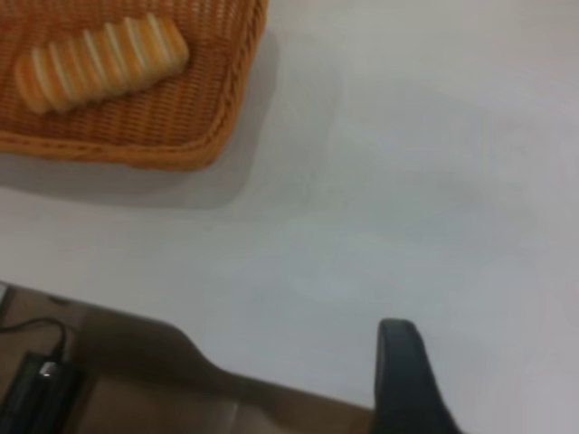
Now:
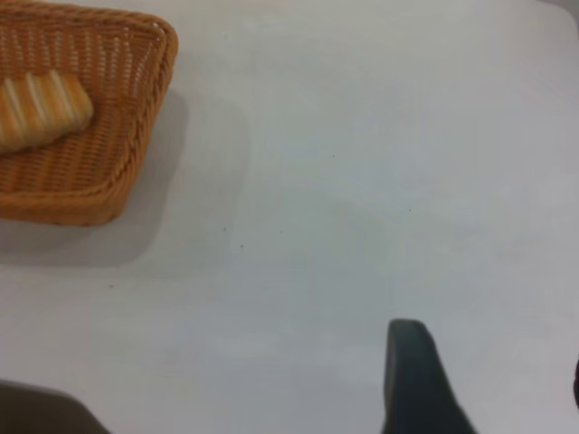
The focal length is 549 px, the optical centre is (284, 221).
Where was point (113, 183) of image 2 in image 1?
[211, 139]
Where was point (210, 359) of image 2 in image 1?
[298, 302]
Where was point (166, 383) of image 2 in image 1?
[258, 322]
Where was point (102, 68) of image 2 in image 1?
[196, 8]
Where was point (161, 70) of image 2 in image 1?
[255, 16]
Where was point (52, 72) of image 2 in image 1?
[150, 15]
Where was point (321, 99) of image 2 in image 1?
[419, 34]
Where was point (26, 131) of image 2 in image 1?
[127, 77]
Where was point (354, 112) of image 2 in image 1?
[454, 48]
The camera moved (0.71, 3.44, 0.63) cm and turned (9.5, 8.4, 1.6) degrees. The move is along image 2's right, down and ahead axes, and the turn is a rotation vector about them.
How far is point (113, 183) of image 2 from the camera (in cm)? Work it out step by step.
Match in image 1: (211, 139)
Lens distortion: small
Corrected for the turn = (211, 139) rotated by (-9.5, -8.4, -1.6) degrees = (127, 233)
Shift in y = 233 - 183 = 50 px
Pixels from centre = 233 - 221 = 12 px
Depth = (focal length × move down - pixels from centre × move ahead) / shift = (549 × 3.44 - 12 × 0.63) / 50 = (1888.56 - 7.56) / 50 = 1881 / 50 = 37.6 cm
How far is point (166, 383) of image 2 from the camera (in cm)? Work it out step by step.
Match in image 1: (258, 322)
Lens distortion: small
Corrected for the turn = (258, 322) rotated by (-9.5, -8.4, -1.6) degrees = (177, 425)
Shift in y = 425 - 383 = 42 px
Pixels from centre = 425 - 221 = 204 px
Depth = (focal length × move down - pixels from centre × move ahead) / shift = (549 × 3.44 - 204 × 0.63) / 42 = (1888.56 - 128.52) / 42 = 1760.04 / 42 = 41.9 cm
